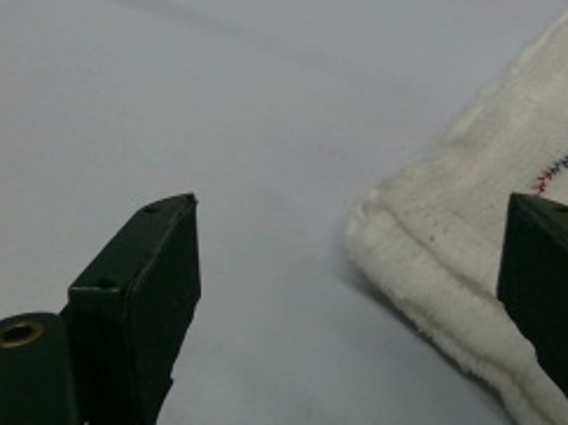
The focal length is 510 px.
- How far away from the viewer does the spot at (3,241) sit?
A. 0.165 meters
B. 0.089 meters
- A
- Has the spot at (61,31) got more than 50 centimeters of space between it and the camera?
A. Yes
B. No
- B
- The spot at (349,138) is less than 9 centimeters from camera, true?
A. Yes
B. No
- B
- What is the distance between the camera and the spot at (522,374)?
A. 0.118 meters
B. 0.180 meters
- A
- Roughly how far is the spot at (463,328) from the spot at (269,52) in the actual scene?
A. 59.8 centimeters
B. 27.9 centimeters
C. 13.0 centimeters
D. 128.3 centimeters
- C
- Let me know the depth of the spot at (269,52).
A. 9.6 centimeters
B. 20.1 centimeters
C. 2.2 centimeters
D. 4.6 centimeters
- B
